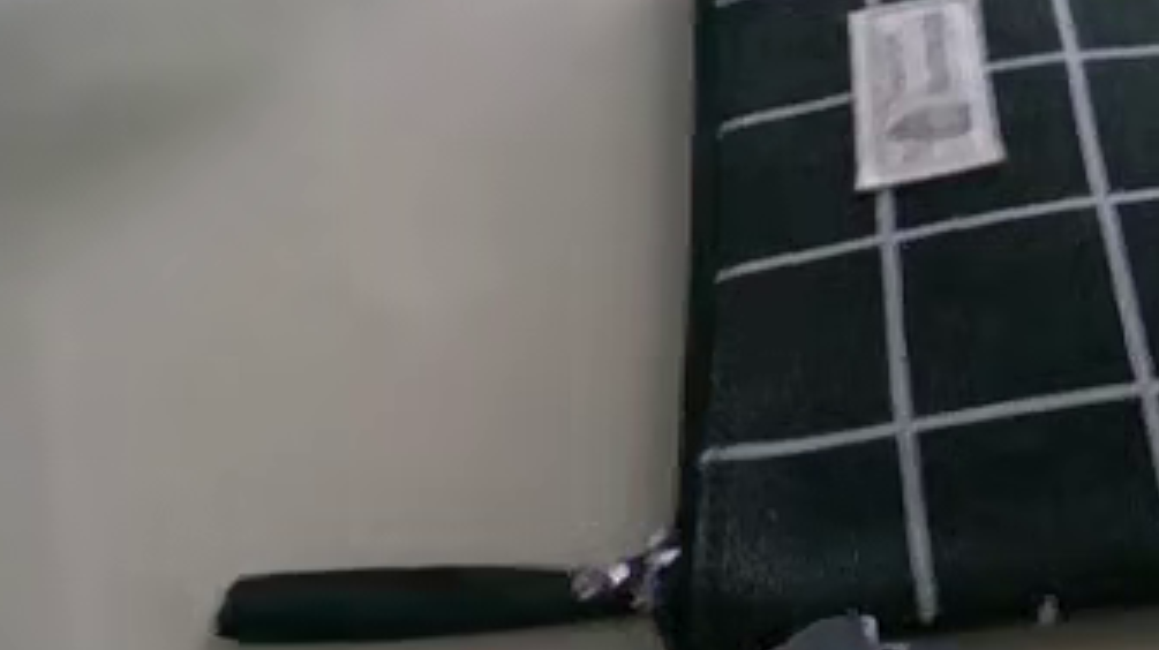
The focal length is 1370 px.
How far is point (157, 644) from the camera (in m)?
0.22
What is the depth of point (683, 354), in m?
0.23
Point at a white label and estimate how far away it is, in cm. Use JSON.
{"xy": [925, 122], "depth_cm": 25.0}
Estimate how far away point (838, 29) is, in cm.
27.3
